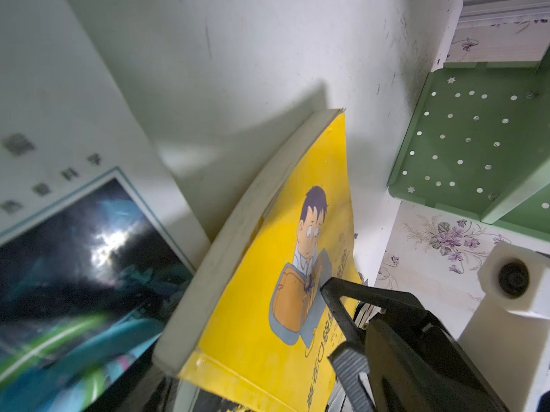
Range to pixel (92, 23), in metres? 0.060 metres
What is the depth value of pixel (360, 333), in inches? 7.2 inches
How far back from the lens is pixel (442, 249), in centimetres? 51.4 centimetres
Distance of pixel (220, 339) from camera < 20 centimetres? Yep
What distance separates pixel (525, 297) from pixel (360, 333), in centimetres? 10.2 centimetres
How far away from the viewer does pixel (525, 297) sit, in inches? 4.9 inches
